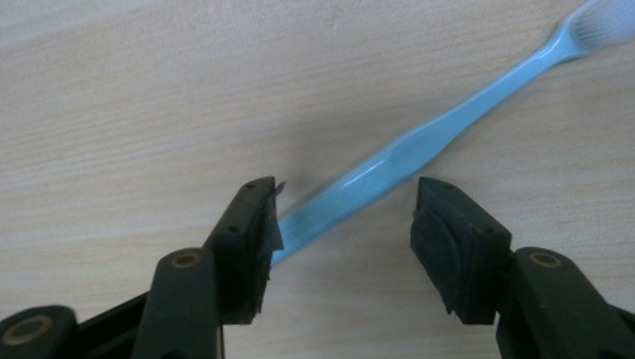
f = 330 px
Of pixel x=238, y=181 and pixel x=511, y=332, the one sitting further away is pixel x=238, y=181.
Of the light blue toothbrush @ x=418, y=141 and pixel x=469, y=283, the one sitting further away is the light blue toothbrush @ x=418, y=141.
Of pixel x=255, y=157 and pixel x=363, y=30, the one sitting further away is pixel x=255, y=157.
